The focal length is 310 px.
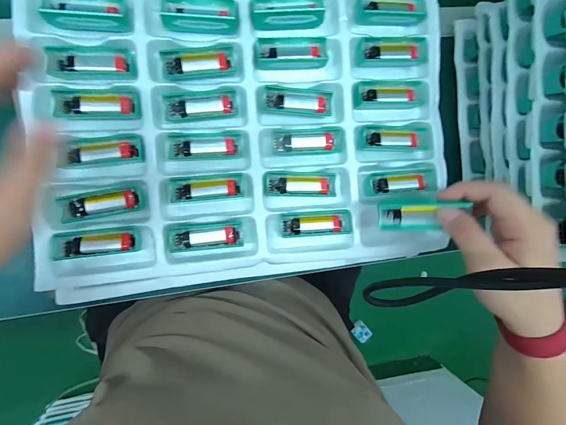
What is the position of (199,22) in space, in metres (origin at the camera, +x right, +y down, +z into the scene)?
(-0.092, -0.211, 0.341)

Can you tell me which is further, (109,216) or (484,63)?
(484,63)

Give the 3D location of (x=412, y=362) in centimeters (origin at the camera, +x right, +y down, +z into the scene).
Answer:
(53.9, 62.4, 127.9)

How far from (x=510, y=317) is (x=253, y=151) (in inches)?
11.24

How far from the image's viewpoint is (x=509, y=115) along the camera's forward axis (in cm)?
34.4

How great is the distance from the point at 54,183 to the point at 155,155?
10.1 centimetres

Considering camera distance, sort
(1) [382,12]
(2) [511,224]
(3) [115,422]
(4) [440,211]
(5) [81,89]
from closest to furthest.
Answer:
1. (3) [115,422]
2. (2) [511,224]
3. (4) [440,211]
4. (5) [81,89]
5. (1) [382,12]

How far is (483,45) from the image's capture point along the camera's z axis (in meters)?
0.382

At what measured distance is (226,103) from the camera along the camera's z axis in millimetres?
346

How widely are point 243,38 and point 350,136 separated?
162mm

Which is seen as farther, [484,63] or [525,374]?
[484,63]

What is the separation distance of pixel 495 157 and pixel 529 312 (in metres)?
0.197

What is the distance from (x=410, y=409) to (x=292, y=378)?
50.56 inches

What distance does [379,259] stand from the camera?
1.319ft

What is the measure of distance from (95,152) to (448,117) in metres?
0.441

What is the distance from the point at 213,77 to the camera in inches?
13.56

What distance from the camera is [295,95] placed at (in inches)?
13.93

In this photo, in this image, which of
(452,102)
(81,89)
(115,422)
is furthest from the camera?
(452,102)

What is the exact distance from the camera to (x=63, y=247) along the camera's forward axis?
12.54 inches

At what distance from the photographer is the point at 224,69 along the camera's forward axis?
0.345 metres

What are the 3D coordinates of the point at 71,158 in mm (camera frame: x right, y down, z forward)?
(-219, -56, 317)

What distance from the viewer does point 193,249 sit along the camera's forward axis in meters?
0.340

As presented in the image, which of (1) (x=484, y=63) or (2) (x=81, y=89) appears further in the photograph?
(1) (x=484, y=63)
